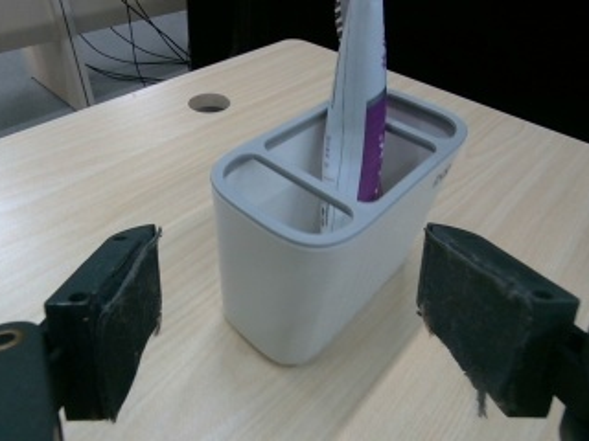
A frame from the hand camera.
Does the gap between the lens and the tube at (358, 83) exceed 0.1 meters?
Yes
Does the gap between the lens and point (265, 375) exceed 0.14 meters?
Yes
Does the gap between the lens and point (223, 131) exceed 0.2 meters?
Yes
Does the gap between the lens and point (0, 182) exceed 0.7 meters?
No
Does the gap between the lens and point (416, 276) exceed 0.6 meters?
No
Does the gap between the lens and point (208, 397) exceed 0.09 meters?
Yes
